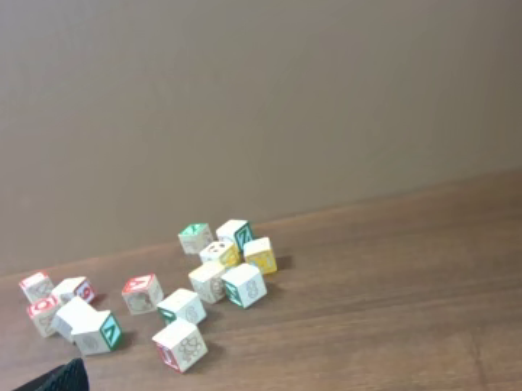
Width of the pale wooden figure-eight cube at [142, 294] greater than 1.9 centimetres? -> yep
Distance, the ringed cube at [179, 339] to the pale wooden figure-eight cube at [142, 294]? -> 12.2 centimetres
In terms of depth, which comes first from the camera: the pale wooden figure-eight cube at [142, 294] or the ringed cube at [179, 339]? -> the ringed cube
Measure the width of the ringed cube at [179, 339] from the image. -> 3.8 centimetres
